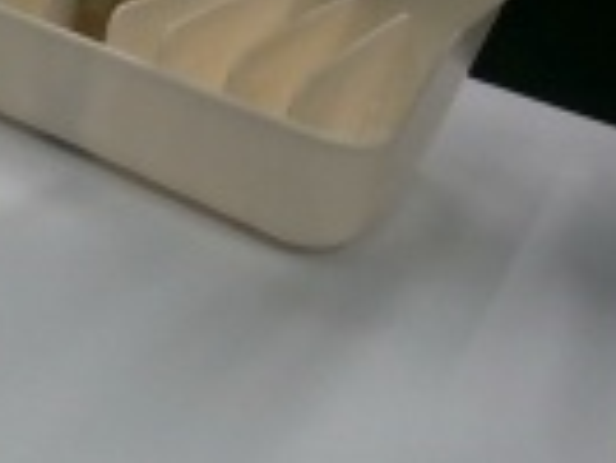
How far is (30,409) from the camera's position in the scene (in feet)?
0.86

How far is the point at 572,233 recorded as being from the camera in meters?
0.46

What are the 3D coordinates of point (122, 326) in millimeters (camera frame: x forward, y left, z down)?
(309, 58, 30)

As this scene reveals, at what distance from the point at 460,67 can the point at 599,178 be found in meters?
0.15

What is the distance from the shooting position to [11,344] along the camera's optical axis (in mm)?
283

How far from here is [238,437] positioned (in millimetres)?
280

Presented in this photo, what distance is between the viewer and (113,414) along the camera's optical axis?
0.27 metres

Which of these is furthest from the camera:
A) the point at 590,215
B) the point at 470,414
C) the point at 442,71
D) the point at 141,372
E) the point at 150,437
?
the point at 590,215

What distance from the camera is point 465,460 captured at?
0.993 ft

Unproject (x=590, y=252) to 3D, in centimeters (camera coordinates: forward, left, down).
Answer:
(45.1, -11.4, 0.9)

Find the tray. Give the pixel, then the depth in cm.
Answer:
(321, 173), 35.4 cm

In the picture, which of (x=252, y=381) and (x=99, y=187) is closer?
(x=252, y=381)

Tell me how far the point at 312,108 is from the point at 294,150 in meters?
0.02

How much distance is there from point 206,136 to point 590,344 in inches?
6.08

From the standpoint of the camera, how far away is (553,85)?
0.81m

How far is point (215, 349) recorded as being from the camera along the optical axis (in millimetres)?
312

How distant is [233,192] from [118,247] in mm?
49

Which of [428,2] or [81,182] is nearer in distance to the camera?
[81,182]
